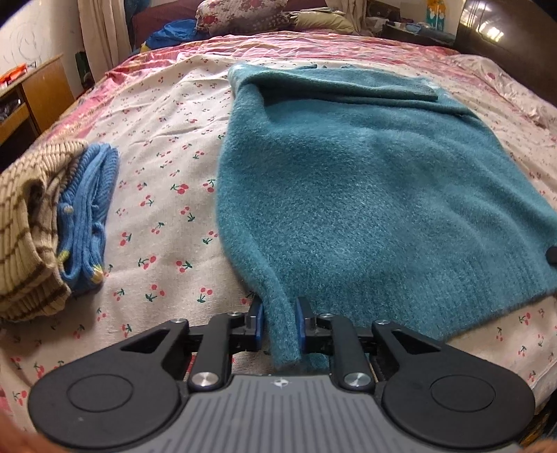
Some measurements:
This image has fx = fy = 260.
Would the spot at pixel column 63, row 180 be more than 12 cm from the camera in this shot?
Yes.
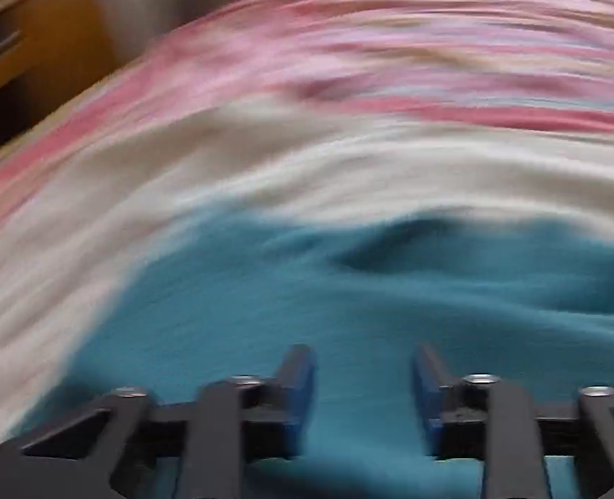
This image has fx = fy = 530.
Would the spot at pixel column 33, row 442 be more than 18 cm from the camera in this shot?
No.
